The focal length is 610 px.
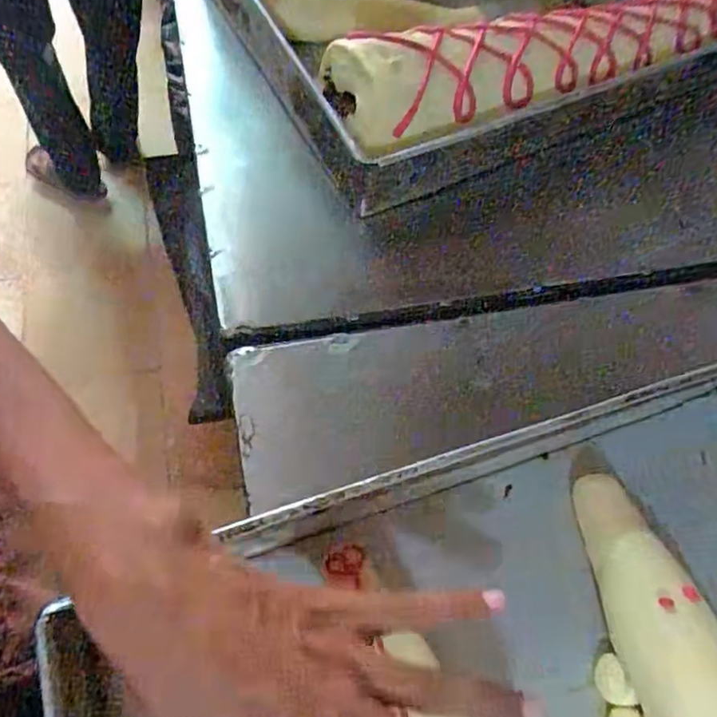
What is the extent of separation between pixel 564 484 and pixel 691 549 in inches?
3.27

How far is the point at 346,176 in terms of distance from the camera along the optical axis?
17.80 inches

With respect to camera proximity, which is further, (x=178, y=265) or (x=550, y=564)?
(x=178, y=265)

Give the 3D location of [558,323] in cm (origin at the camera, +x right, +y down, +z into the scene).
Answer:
(14.4, -2.6, 45.5)

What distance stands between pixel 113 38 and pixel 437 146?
1.29 m

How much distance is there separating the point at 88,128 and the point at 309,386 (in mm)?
1448

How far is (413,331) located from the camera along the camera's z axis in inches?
17.52

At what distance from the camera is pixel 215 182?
1.613 feet

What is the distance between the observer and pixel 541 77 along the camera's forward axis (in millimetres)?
523

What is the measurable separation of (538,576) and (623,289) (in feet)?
0.75

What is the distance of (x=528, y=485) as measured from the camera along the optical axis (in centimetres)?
40.0

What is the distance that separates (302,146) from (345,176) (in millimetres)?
66

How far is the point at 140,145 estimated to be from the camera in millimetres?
1577

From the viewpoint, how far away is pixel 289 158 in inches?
19.45

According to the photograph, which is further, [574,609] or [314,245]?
[314,245]

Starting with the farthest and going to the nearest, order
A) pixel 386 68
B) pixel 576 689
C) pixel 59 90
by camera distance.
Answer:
pixel 59 90 → pixel 386 68 → pixel 576 689

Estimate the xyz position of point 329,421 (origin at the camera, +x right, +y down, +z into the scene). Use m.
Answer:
(-0.021, 0.042, 0.420)

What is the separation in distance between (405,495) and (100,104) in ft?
4.94

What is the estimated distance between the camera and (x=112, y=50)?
1391mm

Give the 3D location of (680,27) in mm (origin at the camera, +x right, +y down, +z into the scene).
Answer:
(292, -303, 564)

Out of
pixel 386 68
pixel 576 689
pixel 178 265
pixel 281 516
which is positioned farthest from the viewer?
pixel 178 265

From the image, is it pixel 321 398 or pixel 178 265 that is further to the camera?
pixel 178 265

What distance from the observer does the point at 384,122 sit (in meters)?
0.47
